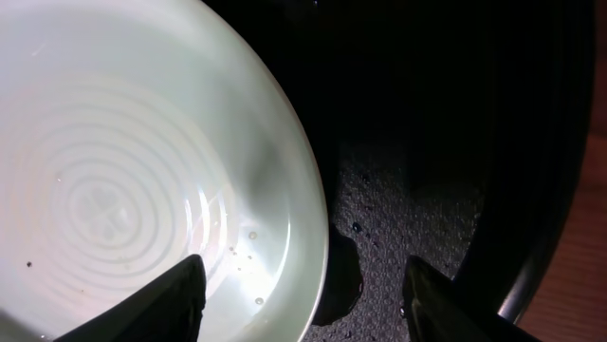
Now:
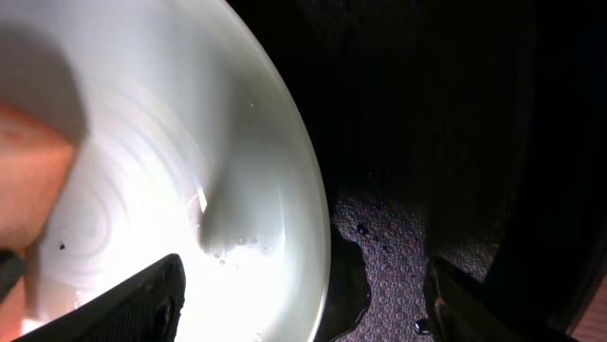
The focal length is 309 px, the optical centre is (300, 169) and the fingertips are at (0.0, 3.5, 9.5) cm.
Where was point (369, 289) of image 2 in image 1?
[362, 279]
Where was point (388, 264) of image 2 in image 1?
[378, 257]
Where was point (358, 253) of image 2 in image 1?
[353, 247]
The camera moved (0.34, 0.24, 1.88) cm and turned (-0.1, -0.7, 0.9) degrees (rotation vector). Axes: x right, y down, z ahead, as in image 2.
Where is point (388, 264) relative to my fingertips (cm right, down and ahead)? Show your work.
In image 1: (378, 257)
Lens distortion: small
Corrected for the turn = (378, 257) rotated by (0.1, 0.7, -0.9) degrees = (383, 255)
Parallax in y = 255 − 264 = -9 px, too small to triangulate
Estimated depth ≈ 10.2 cm
Right of the camera = (x − centre x) × depth / focal length = (388 − 300) × 10.2 / 309 = 2.9 cm
Down from the camera = (y − centre y) × depth / focal length = (264 − 169) × 10.2 / 309 = 3.1 cm
Offset = (right, down, depth) − fingertips = (2.9, 3.1, 10.2) − (0.0, 3.5, 9.5) = (2.9, -0.4, 0.7) cm
Between the fingers? maybe
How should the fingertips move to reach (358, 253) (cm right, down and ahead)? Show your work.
In image 1: (353, 247)
Lens distortion: small
Corrected for the turn = (353, 247) rotated by (0.1, 0.7, -0.9) degrees = (358, 246)
Parallax in y = 246 − 253 = -7 px, too small to triangulate
Estimated depth ≈ 10.2 cm
Right of the camera = (x − centre x) × depth / focal length = (358 − 300) × 10.2 / 309 = 1.9 cm
Down from the camera = (y − centre y) × depth / focal length = (253 − 169) × 10.2 / 309 = 2.8 cm
Offset = (right, down, depth) − fingertips = (1.9, 2.8, 10.2) − (0.0, 3.5, 9.5) = (1.9, -0.7, 0.7) cm
Between the fingers? maybe
